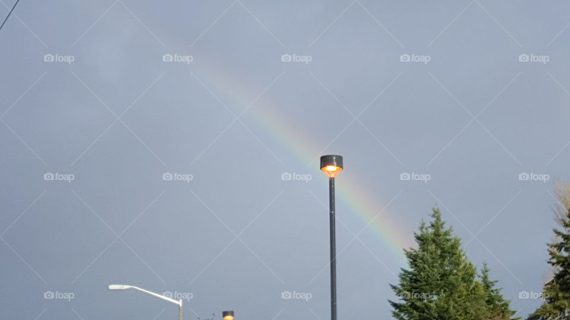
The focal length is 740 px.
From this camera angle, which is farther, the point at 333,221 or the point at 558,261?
the point at 558,261

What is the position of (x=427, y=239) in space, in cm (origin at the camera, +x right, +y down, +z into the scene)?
(921, 511, 4791)

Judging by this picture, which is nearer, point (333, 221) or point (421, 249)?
point (333, 221)

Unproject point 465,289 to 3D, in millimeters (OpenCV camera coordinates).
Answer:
(11959, 8610, 49312)

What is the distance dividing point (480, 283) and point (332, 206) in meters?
41.2

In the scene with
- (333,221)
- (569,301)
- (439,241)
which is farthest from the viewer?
(439,241)

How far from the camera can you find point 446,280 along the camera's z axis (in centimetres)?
4738

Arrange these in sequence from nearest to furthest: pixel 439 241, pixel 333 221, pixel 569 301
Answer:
1. pixel 333 221
2. pixel 569 301
3. pixel 439 241

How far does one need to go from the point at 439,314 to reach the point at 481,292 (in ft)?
20.3

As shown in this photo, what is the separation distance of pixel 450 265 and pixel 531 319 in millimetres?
6959

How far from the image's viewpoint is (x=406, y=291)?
154 feet

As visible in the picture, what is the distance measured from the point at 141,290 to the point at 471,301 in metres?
25.3

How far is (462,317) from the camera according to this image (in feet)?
153

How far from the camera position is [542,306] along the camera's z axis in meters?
41.6

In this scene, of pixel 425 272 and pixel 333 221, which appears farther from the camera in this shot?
pixel 425 272

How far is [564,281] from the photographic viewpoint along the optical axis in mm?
41781

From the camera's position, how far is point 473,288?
170 ft

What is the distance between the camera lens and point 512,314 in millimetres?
58031

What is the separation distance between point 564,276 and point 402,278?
33.5 feet

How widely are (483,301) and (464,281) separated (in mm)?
1936

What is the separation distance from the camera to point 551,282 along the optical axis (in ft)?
143

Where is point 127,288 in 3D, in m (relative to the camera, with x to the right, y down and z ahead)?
(-6.49, 5.31, 30.70)

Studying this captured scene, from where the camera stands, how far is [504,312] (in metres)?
55.3
